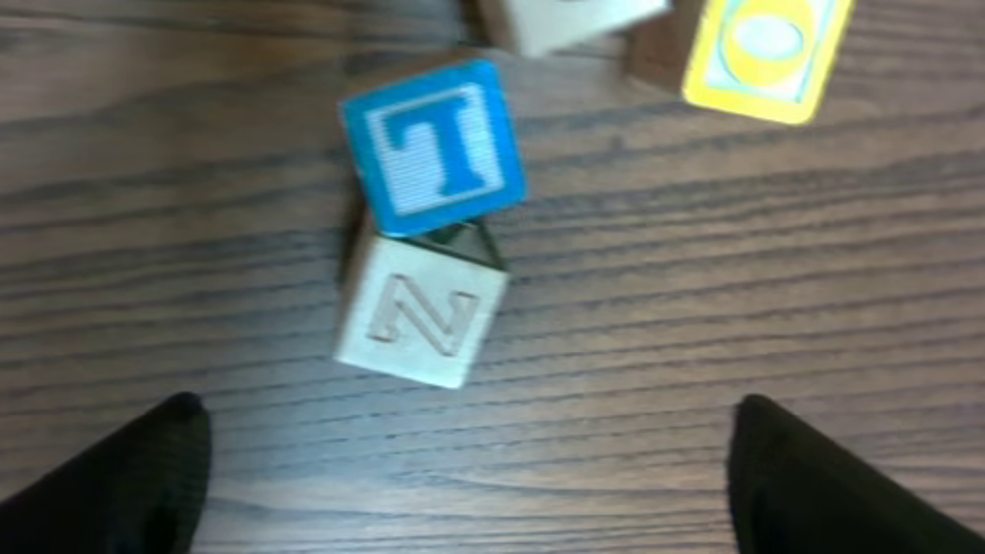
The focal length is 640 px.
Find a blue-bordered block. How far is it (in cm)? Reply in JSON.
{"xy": [429, 132], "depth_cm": 12.1}
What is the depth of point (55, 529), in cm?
6.1
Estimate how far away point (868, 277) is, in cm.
18.3
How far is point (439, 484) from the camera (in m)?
0.19
